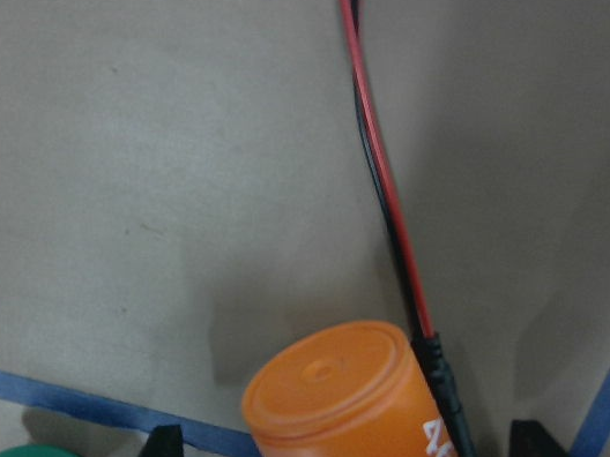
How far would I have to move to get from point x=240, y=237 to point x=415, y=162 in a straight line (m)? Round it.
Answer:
0.05 meters
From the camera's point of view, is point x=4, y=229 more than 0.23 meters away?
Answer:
nope
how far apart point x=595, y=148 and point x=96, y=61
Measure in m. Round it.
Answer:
0.13 meters
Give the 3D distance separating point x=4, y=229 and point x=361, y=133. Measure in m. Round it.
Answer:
0.10 meters
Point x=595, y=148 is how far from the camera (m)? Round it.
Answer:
0.15 meters
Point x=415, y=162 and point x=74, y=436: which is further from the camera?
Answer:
point x=74, y=436
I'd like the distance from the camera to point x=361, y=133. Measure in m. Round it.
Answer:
0.14 meters
